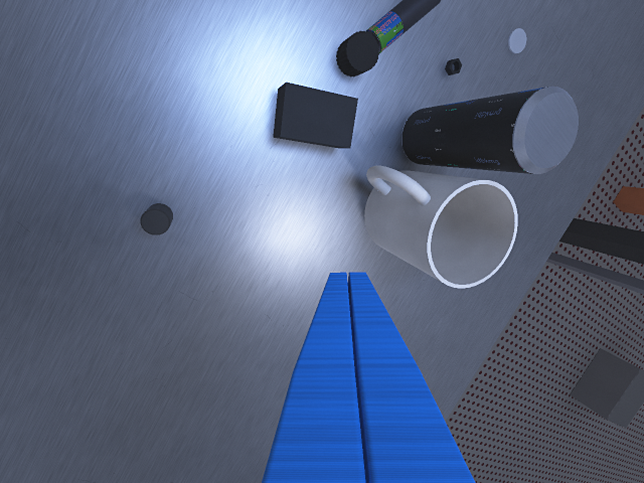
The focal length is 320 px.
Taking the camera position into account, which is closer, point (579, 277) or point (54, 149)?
point (54, 149)

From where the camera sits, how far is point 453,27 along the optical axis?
0.304 meters

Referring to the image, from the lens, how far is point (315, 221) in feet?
1.020

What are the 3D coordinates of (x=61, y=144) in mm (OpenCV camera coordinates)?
(-186, -69, 231)

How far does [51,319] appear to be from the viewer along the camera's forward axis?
0.850 feet

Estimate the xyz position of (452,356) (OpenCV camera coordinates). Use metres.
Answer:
(0.171, 0.151, 0.425)

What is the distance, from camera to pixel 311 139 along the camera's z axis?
259 mm

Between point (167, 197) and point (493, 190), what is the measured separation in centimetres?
26.0

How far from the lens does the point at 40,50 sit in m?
0.215

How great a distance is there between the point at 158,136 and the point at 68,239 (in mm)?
105

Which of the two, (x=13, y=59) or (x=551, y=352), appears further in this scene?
(x=551, y=352)

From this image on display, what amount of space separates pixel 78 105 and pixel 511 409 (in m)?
2.387

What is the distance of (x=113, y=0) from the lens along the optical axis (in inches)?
8.65

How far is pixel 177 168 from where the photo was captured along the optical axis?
26.0 cm

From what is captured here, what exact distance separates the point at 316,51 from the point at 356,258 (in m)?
0.192

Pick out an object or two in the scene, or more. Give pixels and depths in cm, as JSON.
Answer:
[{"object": "block", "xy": [314, 116], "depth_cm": 25.5}, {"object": "battery", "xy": [399, 20], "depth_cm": 26.5}, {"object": "cylinder", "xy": [157, 219], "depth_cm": 24.0}, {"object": "can", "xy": [495, 132], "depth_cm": 21.1}, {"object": "mug", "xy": [458, 231], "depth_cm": 31.5}, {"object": "coin", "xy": [517, 40], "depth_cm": 32.8}]

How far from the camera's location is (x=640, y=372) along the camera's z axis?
6.134 feet

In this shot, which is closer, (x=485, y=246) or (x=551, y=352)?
(x=485, y=246)
